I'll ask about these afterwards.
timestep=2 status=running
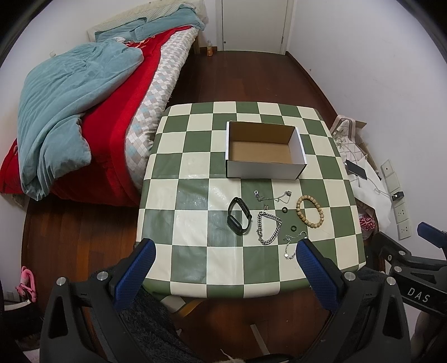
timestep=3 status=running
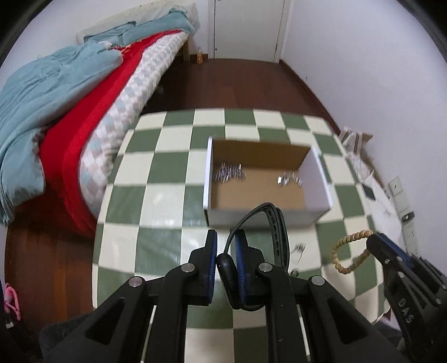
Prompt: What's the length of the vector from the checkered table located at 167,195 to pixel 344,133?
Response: 773 millimetres

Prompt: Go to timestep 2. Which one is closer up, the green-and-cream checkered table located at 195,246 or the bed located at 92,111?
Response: the green-and-cream checkered table

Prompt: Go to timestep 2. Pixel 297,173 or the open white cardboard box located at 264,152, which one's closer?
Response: pixel 297,173

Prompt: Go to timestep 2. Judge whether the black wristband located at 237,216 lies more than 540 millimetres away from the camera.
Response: no

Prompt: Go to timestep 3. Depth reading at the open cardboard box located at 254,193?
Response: 288 millimetres

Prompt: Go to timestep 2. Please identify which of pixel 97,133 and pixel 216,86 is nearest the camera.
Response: pixel 97,133

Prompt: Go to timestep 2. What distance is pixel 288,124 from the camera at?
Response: 480 millimetres

